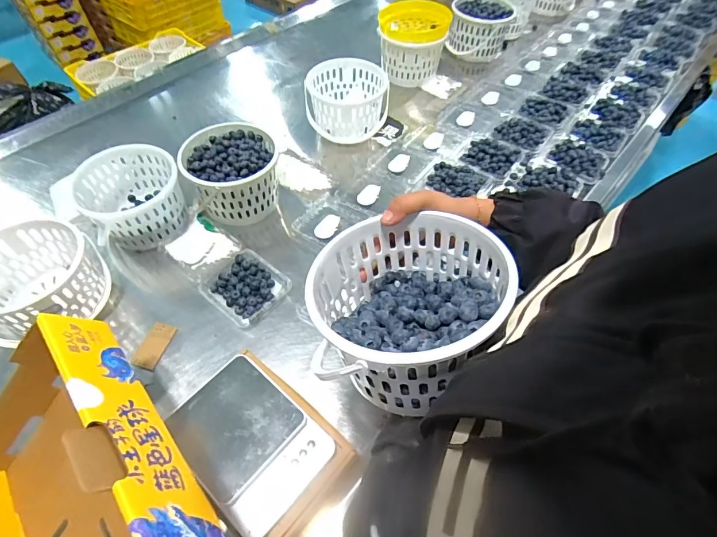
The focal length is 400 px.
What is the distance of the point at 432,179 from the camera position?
858 mm

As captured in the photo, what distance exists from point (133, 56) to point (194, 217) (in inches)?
73.18

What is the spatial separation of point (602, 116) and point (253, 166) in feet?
2.888

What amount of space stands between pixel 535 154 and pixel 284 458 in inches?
32.57

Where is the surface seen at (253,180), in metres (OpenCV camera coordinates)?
(-0.188, -0.157, 0.716)

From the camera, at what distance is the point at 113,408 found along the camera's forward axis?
1.282 ft

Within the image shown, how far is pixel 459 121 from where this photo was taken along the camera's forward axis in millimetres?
1028

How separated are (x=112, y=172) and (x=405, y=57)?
2.515 ft

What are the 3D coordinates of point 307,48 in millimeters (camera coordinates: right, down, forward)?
(-162, -703, 1284)

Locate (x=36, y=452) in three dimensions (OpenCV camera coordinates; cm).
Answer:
(-41.9, 24.0, 52.4)

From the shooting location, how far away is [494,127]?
0.982 m

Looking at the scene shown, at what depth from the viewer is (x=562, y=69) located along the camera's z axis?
116.4cm

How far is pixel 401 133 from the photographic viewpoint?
38.92 inches

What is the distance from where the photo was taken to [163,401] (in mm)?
595

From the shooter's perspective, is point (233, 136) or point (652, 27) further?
point (652, 27)

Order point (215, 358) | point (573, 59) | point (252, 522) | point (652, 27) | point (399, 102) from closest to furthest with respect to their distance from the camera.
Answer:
point (252, 522), point (215, 358), point (399, 102), point (573, 59), point (652, 27)

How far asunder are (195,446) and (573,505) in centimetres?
45.5

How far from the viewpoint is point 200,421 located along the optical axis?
0.500 metres

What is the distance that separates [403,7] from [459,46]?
0.229 metres

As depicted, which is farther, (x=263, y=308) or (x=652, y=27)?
(x=652, y=27)

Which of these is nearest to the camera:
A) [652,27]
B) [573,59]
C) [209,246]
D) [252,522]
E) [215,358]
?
[252,522]

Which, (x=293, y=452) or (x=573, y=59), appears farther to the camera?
(x=573, y=59)

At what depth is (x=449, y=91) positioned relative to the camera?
3.657ft
